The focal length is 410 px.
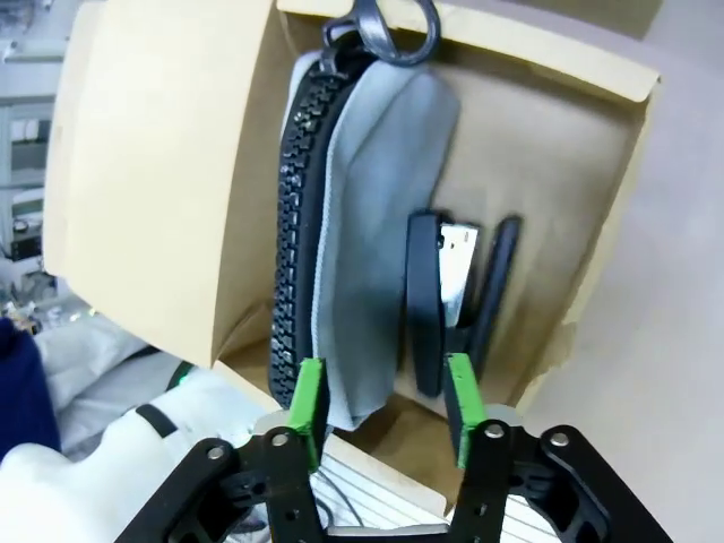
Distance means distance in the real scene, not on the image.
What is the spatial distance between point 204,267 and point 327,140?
0.397 ft

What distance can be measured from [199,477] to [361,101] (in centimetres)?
15.1

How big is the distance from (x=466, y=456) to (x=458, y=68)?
0.213 metres

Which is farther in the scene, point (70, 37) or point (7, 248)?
point (7, 248)

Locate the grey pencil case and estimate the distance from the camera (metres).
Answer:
(363, 216), 0.200 metres

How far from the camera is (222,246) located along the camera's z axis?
0.232 metres

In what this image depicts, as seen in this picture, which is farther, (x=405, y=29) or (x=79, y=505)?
(x=79, y=505)

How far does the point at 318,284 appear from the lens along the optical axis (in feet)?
0.573

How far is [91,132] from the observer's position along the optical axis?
9.53 inches

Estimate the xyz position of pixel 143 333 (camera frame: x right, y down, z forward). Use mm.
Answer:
(-161, 40, 274)

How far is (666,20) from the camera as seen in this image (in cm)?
15.3

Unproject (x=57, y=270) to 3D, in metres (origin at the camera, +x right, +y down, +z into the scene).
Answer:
(-0.273, -0.008, 0.299)

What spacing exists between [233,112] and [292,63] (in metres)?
0.044

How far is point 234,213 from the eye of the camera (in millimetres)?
228

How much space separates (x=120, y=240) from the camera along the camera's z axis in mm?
256

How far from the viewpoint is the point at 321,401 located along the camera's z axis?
0.127m

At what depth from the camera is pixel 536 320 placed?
0.240 m

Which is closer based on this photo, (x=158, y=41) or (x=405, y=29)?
(x=405, y=29)
